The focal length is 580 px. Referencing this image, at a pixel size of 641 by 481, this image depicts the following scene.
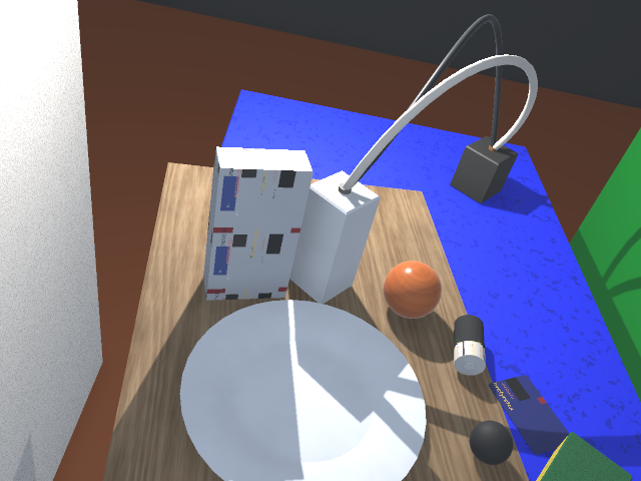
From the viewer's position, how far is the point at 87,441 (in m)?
1.400

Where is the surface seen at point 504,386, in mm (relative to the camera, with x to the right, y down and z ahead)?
(200, 158, 629)

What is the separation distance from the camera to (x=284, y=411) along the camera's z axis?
0.548 metres

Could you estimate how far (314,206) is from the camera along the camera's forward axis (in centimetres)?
61.1

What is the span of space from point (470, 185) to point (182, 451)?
596 millimetres

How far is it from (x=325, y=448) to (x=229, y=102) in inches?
98.25

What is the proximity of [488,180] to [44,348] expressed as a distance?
2.850 ft

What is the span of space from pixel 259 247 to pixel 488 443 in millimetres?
291

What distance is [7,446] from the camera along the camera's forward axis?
1.012m

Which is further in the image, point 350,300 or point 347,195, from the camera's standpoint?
point 350,300

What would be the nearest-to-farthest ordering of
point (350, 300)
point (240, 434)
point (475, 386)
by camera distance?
1. point (240, 434)
2. point (475, 386)
3. point (350, 300)

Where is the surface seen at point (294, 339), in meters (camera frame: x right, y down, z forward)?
(-0.027, 0.105, 0.616)

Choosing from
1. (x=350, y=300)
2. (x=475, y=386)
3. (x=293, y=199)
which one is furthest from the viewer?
(x=350, y=300)

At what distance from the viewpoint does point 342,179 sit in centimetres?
62.7

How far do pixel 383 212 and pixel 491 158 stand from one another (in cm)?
18.6

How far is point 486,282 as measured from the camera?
0.761 metres

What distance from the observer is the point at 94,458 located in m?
1.372

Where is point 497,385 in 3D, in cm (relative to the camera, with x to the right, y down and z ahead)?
(19.2, 15.7, 62.8)

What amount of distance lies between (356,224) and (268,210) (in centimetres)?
9.7

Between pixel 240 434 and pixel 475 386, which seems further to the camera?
pixel 475 386

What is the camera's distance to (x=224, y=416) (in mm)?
526

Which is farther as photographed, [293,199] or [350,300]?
[350,300]

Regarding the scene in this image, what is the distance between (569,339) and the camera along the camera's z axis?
708mm
